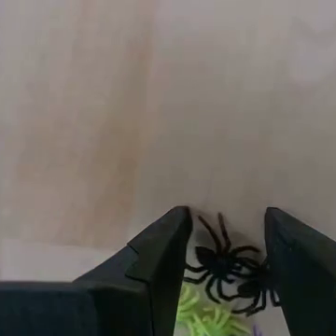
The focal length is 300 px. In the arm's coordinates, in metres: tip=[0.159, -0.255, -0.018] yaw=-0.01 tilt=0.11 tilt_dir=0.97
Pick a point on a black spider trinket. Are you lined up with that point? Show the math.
Black spider trinket: at (226, 266)
Going straight down, the gripper lands at: (228, 223)
Gap right in the picture ≈ -0.001 m
Gap up in the picture ≈ -0.017 m
Picture right, in the arm's axes = (cos(yaw), sin(yaw)) = (cos(-0.01), sin(-0.01)) = (1.000, -0.010)
Picture up, in the arm's axes = (-sin(yaw), cos(yaw)) = (0.010, 1.000)
Move = gap right × picture right + gap up × picture up = -0.001 × (1.000, -0.010) + (-0.017) × (0.010, 1.000) = (-0.001, -0.017) m
Target = tip + move = (0.159, -0.255) + (-0.001, -0.017) = (0.158, -0.272) m
Distance to move = √((-0.001)² + (-0.017)²) = 0.017 m
Lined up (within 0.02 m)? 0.017 < 0.02, so yes
